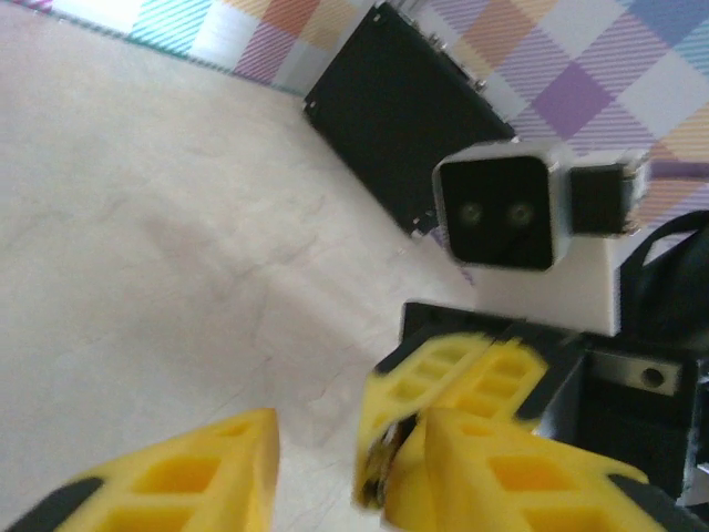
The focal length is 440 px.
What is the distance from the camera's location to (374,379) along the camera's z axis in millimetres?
129

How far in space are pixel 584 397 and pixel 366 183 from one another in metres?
0.58

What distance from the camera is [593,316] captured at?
6.14 inches

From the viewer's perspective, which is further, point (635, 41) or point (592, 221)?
point (635, 41)

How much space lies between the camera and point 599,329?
6.12 inches

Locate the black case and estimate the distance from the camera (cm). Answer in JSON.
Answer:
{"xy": [388, 122], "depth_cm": 65.2}

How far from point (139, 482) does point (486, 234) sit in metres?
0.13

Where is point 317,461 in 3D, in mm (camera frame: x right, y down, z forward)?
(-22, 140, 313)

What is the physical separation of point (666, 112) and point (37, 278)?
767 mm

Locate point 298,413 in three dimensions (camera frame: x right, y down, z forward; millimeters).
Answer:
(-38, 111, 329)

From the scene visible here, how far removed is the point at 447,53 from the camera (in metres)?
0.62

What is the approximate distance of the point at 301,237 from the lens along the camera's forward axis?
1.604ft

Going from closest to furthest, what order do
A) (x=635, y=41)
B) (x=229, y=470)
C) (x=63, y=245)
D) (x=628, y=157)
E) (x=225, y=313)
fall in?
(x=229, y=470) → (x=628, y=157) → (x=63, y=245) → (x=225, y=313) → (x=635, y=41)

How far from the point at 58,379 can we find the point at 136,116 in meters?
0.29

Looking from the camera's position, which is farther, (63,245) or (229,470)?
(63,245)

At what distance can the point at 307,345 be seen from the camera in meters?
0.38

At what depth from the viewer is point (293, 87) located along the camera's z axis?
2.647 ft

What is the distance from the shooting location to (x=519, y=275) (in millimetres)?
165
